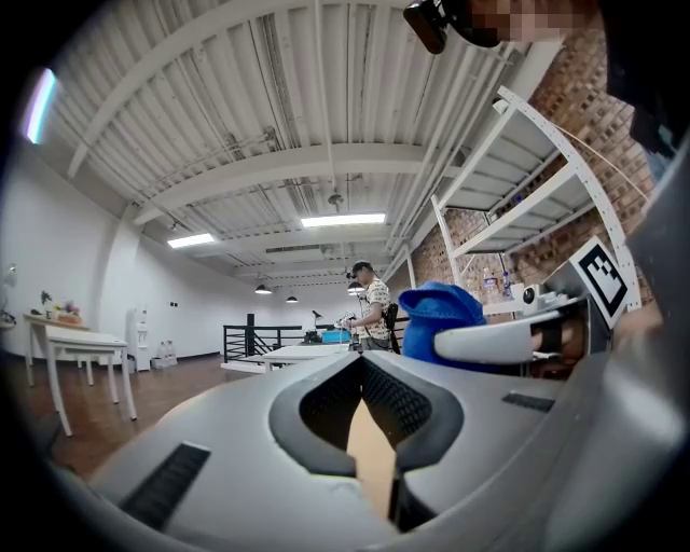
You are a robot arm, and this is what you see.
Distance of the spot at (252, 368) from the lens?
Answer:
8.5 feet
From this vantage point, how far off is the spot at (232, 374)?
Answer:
7.6 feet
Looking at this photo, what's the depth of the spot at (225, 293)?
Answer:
11.9 feet
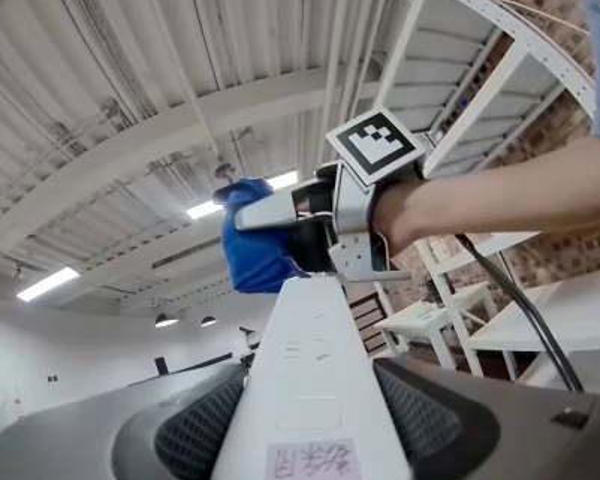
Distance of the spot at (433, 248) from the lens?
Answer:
3.7 feet
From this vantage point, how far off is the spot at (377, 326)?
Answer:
6.1 feet
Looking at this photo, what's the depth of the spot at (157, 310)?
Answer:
13.8 feet
